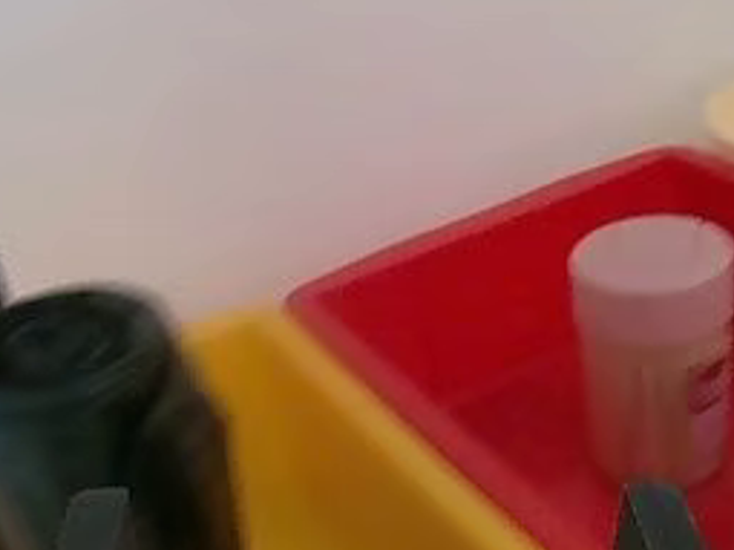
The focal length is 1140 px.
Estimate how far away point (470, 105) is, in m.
0.496
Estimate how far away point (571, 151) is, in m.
0.532
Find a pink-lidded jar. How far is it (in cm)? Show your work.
Location: (657, 272)
Edge pixels: (582, 349), (729, 349)
Size in the image = 729 - 582 = 147 px
Physical size ≈ 4.2 cm
Depth = focal length * physical size / size in the image = 1140 * 4.2 / 147 = 32.6 cm
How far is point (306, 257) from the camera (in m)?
0.478
